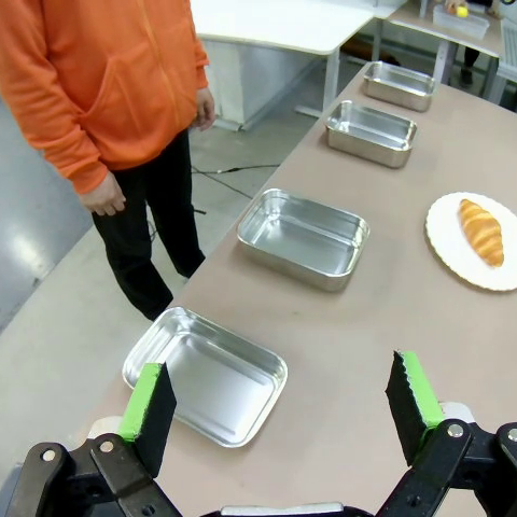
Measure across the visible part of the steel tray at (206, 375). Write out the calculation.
Physical size ≈ 18.7 cm
Edge pixels: (142, 336), (270, 413)
Size in the image = √((270 − 142)² + (413 − 336)²) = 149 px
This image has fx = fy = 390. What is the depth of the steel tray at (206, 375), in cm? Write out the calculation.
Distance from the camera = focal length × physical size / size in the image = 390 × 18.7 / 149 = 48.9 cm
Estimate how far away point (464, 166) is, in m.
0.743
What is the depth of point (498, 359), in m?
0.488
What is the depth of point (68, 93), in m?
0.602
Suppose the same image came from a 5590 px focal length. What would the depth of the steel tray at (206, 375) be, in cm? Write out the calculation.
Distance from the camera = focal length × physical size / size in the image = 5590 × 18.7 / 149 = 701.6 cm
